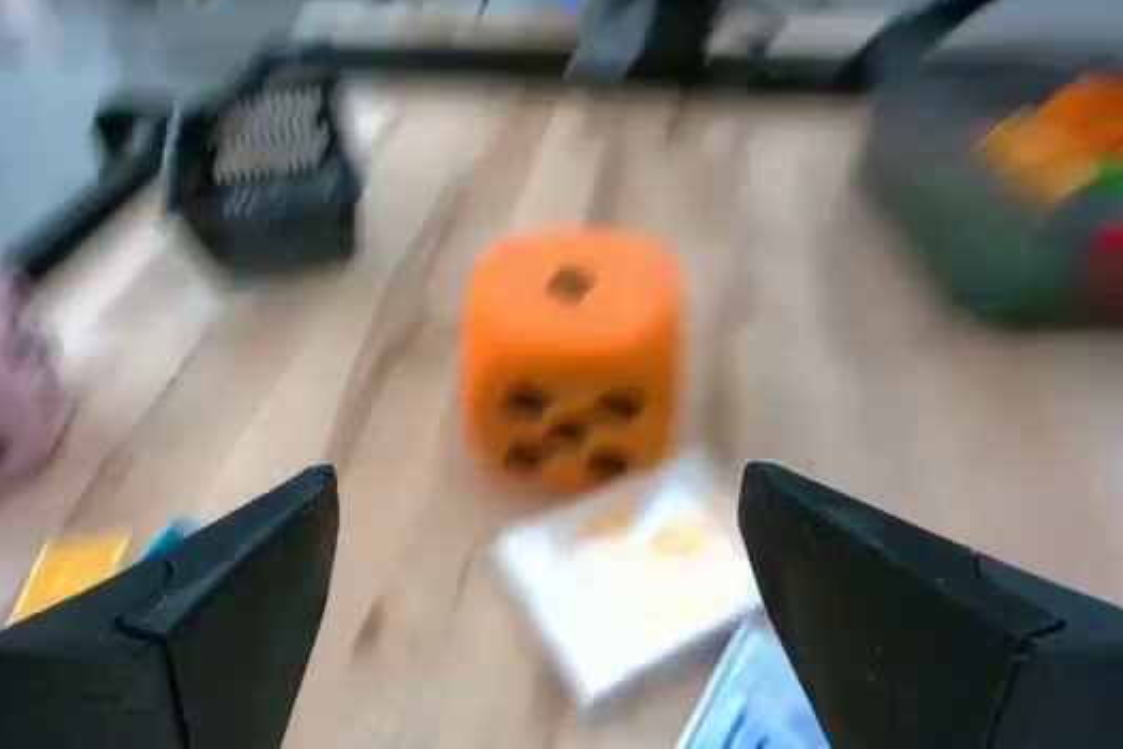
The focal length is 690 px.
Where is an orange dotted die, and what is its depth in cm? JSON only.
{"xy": [571, 353], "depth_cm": 23.9}
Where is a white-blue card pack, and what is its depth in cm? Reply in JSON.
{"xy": [752, 715], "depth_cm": 20.6}
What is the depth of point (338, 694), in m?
0.235
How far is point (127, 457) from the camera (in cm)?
31.7
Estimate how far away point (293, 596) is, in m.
0.087
